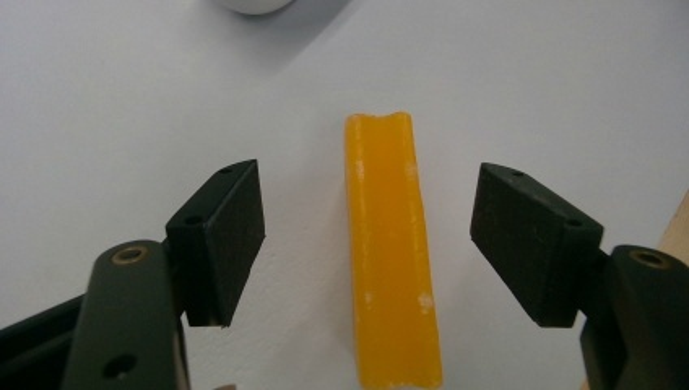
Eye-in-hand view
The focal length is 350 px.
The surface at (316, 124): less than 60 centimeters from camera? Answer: Yes.
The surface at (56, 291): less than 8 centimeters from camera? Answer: No.
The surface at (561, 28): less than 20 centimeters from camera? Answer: No.
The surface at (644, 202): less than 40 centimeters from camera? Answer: Yes.
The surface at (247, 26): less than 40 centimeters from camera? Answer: Yes.
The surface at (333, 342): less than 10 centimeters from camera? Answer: No.
